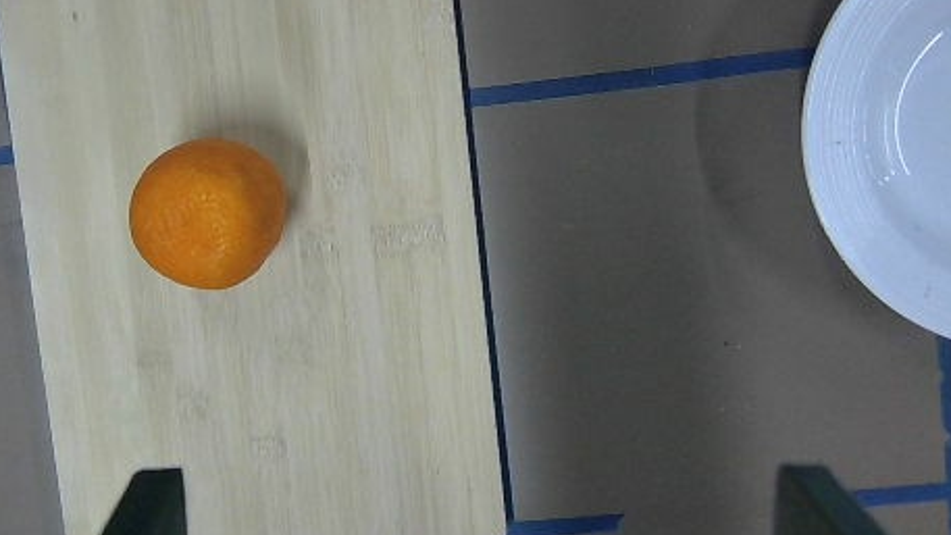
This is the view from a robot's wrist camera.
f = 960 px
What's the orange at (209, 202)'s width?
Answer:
0.072 meters
